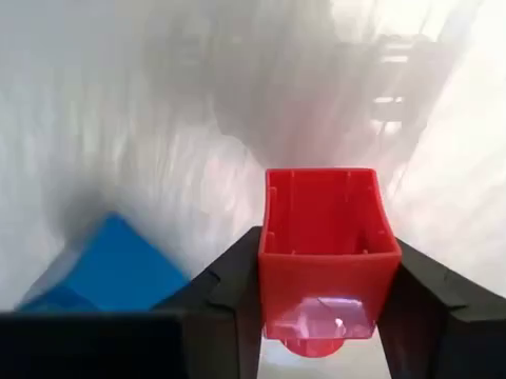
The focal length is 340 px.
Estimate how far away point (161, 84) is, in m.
0.12
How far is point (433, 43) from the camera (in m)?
0.11
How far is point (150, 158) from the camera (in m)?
0.13
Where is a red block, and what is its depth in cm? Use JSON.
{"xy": [322, 258], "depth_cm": 7.7}
